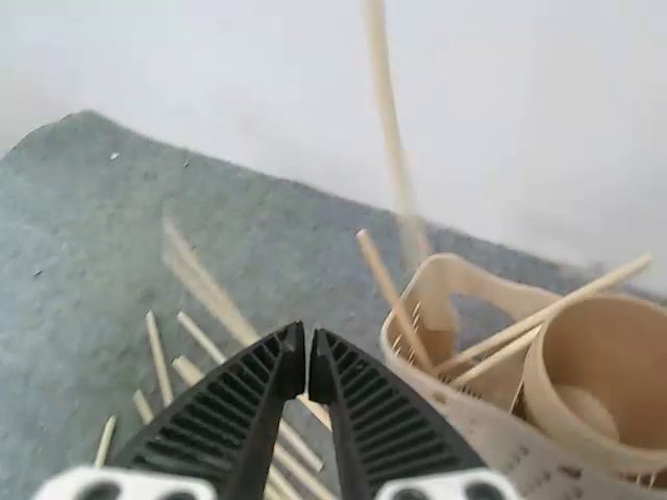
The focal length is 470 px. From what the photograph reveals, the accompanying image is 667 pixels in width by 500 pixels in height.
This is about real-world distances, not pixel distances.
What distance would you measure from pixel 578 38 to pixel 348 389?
31.2cm

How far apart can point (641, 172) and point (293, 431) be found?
33.5cm

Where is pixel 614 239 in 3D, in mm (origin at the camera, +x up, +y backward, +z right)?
(10, -412, 235)

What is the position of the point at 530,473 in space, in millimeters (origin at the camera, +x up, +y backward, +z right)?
(-122, -259, 102)

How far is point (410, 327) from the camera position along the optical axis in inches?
10.26

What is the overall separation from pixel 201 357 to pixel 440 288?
24.6 centimetres

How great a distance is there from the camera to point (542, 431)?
8.70 inches

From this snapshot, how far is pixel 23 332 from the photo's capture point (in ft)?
1.497

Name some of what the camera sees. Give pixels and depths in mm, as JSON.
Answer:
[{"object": "blurred stick", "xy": [208, 282], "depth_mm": 479}, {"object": "cup", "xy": [606, 365], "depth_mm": 248}, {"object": "basket", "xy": [449, 400], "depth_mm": 239}]

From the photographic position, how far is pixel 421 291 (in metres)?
0.274

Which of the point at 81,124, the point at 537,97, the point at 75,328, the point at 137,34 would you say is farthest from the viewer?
the point at 81,124

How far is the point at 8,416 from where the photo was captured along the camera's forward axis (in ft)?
1.320

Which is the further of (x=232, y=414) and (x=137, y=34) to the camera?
(x=137, y=34)

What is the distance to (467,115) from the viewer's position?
0.393m

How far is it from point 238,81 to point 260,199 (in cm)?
13.0

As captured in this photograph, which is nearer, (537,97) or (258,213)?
(537,97)

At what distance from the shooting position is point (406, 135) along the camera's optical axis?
44.1 centimetres

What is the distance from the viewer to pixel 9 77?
2.359 feet
